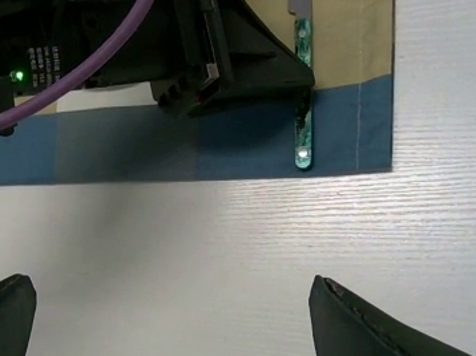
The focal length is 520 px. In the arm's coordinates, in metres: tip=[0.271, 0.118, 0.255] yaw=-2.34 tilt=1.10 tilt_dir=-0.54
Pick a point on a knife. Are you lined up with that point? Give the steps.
Knife: at (301, 4)
Going straight down, the gripper lands at: (326, 306)
Offset right in the picture ≈ -0.009 m
Offset up in the picture ≈ 0.228 m
Picture right, in the arm's axes = (cos(yaw), sin(yaw)) = (cos(-2.34), sin(-2.34)) = (-0.696, -0.718)
Picture up, in the arm's axes = (-sin(yaw), cos(yaw)) = (0.718, -0.696)
Move = offset right × picture right + offset up × picture up = -0.009 × (-0.696, -0.718) + 0.228 × (0.718, -0.696) = (0.170, -0.152) m
New position = tip + move = (0.271, 0.118) + (0.170, -0.152) = (0.441, -0.034) m
Length of the move = √(0.170² + (-0.152)²) = 0.228 m
Lined up (within 0.02 m)? 0.228 ≥ 0.02, so no
